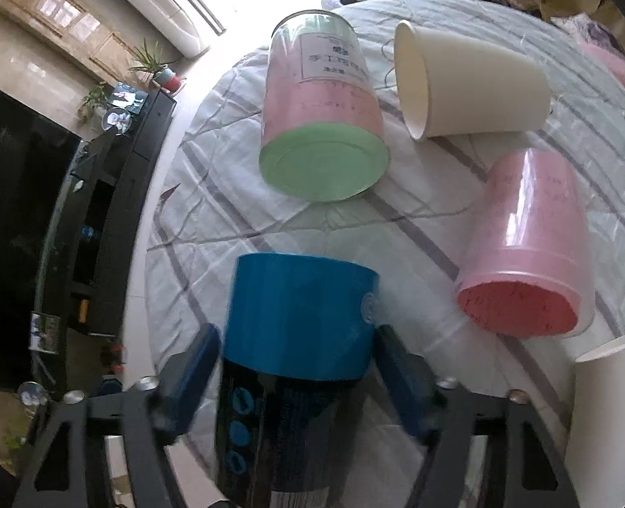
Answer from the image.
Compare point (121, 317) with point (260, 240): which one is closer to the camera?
point (260, 240)

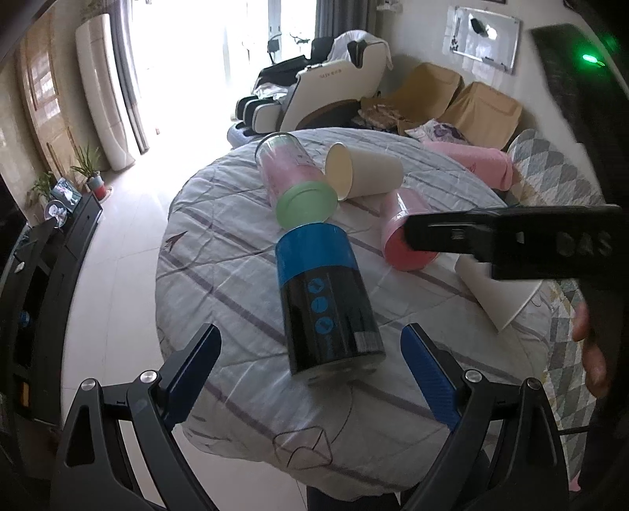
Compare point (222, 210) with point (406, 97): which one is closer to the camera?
point (222, 210)

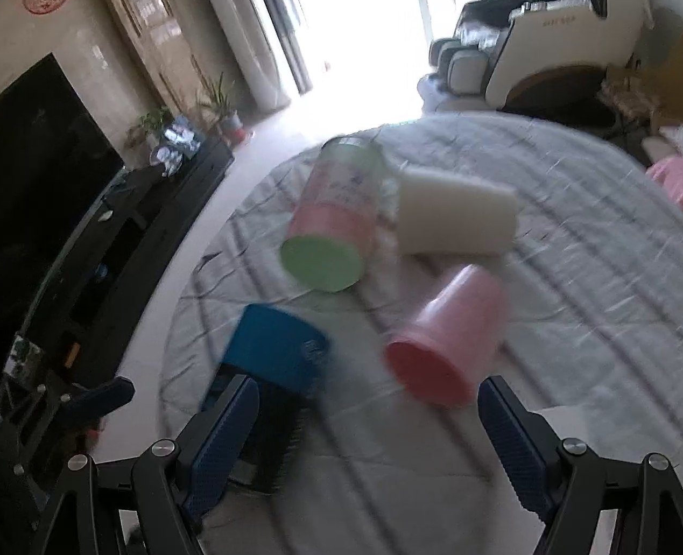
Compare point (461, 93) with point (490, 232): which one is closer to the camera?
point (490, 232)

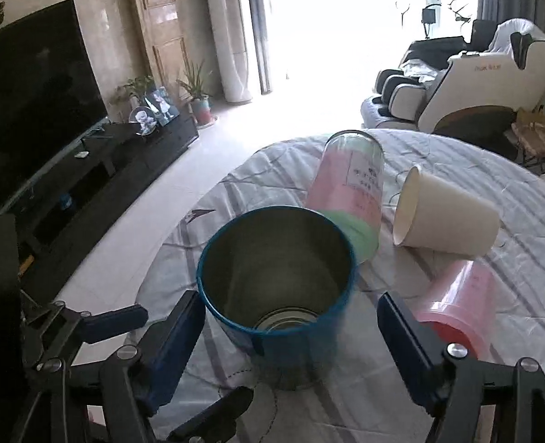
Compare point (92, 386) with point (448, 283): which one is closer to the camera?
point (92, 386)

